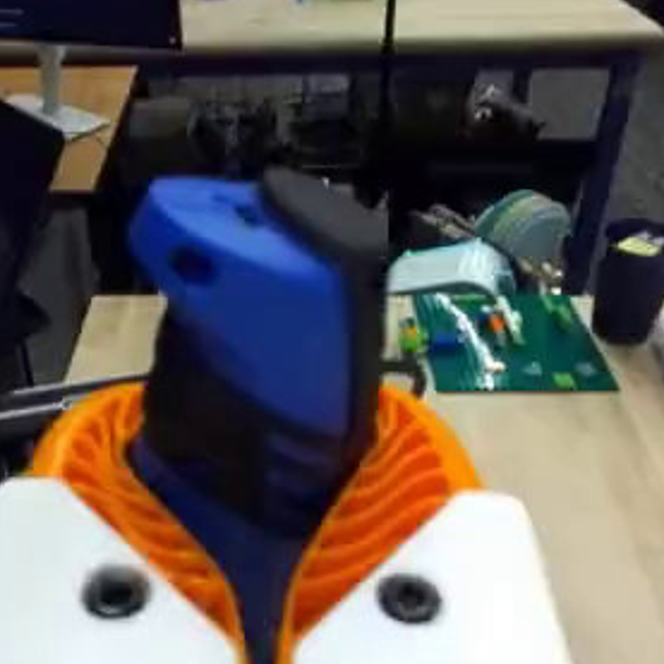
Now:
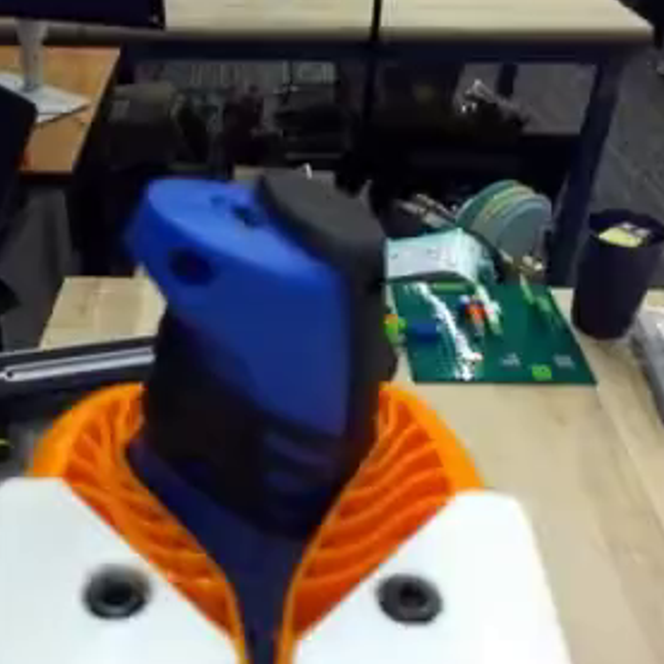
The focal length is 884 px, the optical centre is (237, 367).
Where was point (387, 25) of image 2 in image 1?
[399, 36]
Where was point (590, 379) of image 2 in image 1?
[613, 386]
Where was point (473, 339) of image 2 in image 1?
[495, 348]
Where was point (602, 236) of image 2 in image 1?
[621, 245]
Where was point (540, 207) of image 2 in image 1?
[558, 215]
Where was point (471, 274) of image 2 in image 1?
[490, 284]
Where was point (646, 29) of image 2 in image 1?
[658, 32]
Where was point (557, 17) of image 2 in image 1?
[569, 24]
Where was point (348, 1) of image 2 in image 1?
[361, 13]
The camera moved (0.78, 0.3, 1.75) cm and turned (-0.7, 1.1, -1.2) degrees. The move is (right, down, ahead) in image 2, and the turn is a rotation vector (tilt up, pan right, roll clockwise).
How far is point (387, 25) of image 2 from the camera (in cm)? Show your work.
Same point in image 1: (399, 36)
Lens distortion: small
Corrected for the turn = (399, 36) rotated by (0.7, -1.1, 1.2) degrees = (389, 28)
Parallax in y = 28 - 25 = 3 px, too small to triangulate
Depth ≈ 225.0 cm
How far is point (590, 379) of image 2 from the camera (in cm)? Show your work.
Same point in image 1: (613, 386)
Lens distortion: small
Corrected for the turn = (613, 386) rotated by (0.7, -1.1, 1.2) degrees = (593, 383)
Parallax in y = 383 - 379 = 4 px, too small to triangulate
Depth ≈ 80.1 cm
